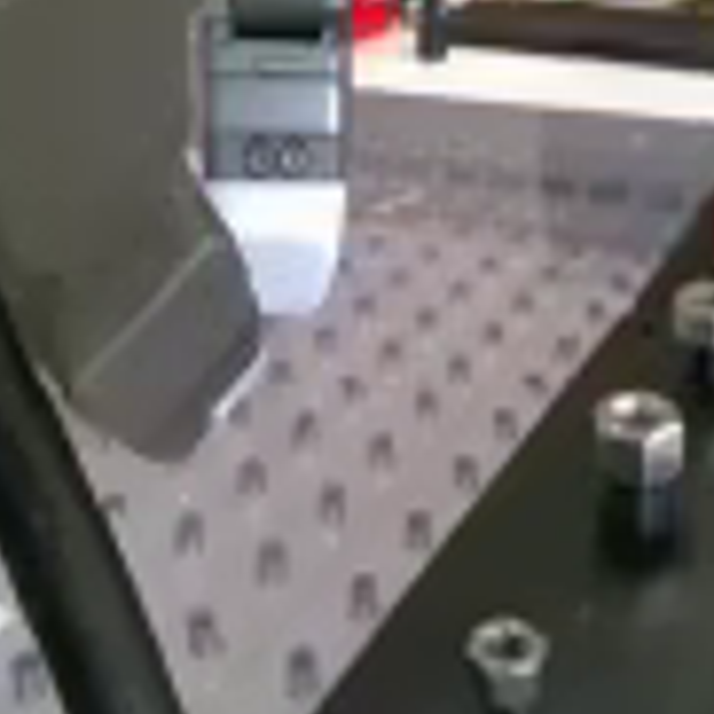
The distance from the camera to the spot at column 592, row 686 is 7.9 in.
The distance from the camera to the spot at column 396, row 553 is 9.9 in.
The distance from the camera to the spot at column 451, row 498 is 10.6 in.
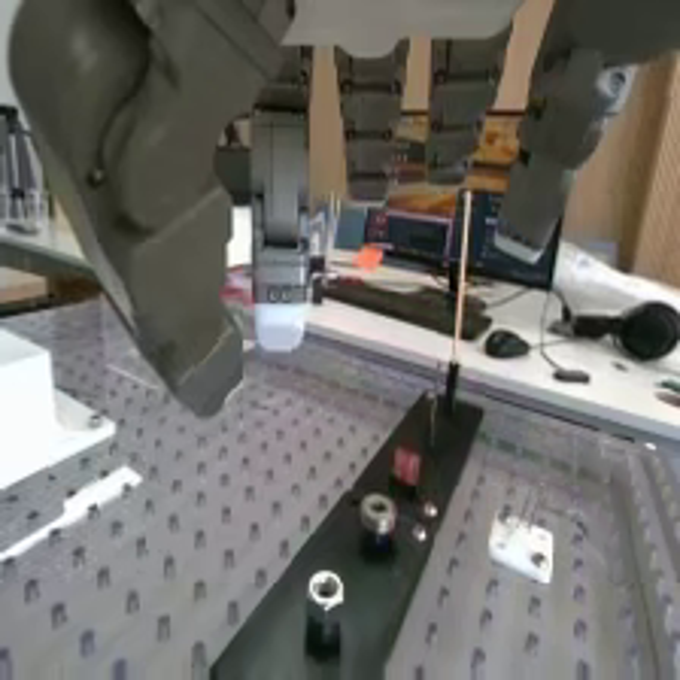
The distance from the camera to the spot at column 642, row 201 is 87.3 in.
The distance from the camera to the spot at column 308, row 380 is 19.4 in.
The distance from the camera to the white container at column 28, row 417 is 12.4 in.
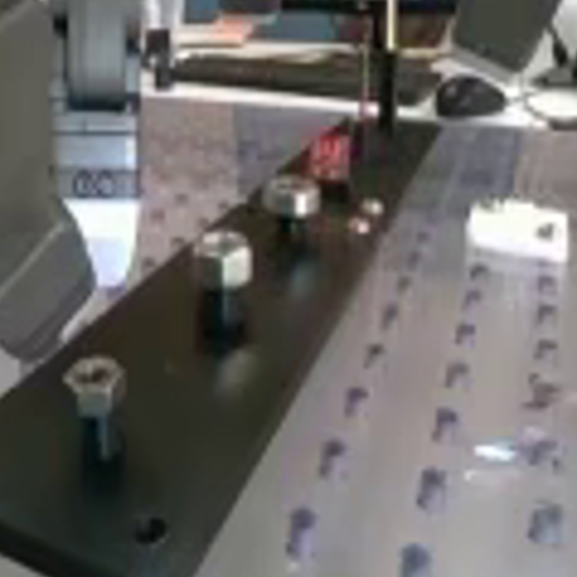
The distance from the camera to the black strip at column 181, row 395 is 7.1 in.
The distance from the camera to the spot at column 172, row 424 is 6.7 in.
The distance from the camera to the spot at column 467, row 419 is 7.5 in.
